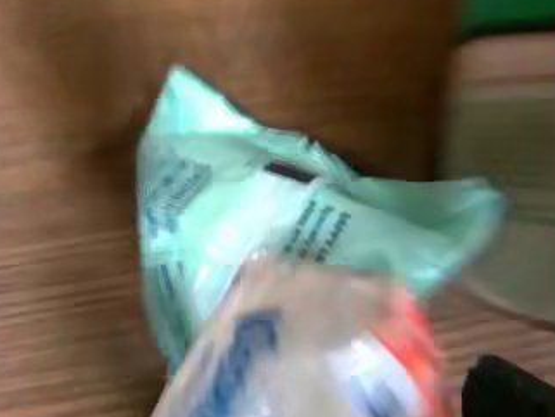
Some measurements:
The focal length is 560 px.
Question: How far away from the viewer does the spot at pixel x=121, y=120 sit, in centimeters? Roughly is fine. Say it as you would aloud.
Answer: thirteen centimetres

Question: Give the depth of the spot at pixel x=236, y=260 relative to the camera. Measure in centimeters. Roughly is fine. Say it as you would aloud.
Answer: eleven centimetres

Question: Tell me the distance between the spot at pixel x=543, y=272 and the spot at pixel x=78, y=94. Measure in centimeters. Roughly is fine. Say it as you would aloud.
Answer: ten centimetres

Question: What's the distance from my viewpoint to the spot at pixel x=472, y=281, in centimeters? Roughly is fine. Say it as you would aloud.
Answer: thirteen centimetres

Question: What's the as-the-crow-flies distance from the spot at pixel x=472, y=281 to the spot at pixel x=121, y=120, in centimeters? Roughly is fine. Say it as you would aloud.
Answer: nine centimetres

Question: For this image, determine the depth of the spot at pixel x=552, y=80. Measure in centimeters. Roughly is fine. Say it as you would aloud.
Answer: eleven centimetres

